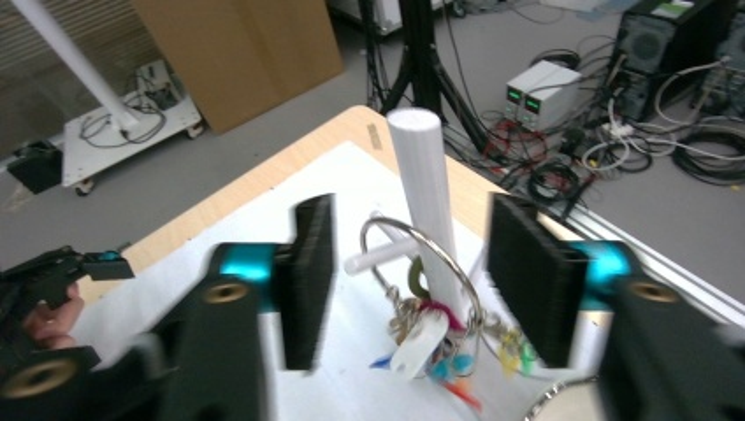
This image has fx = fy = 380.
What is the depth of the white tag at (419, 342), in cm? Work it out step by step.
Actual span ~ 1.7 cm
Opposite edges: (408, 335), (432, 351)
Apparent span = sqrt((432 - 408)**2 + (351 - 335)**2) = 29 px
Distance from the camera = focal length * actual span / apparent span = 380 * 1.7 / 29 = 22.3 cm
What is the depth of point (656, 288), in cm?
6.7
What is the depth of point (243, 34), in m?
1.635
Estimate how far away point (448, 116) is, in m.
1.566
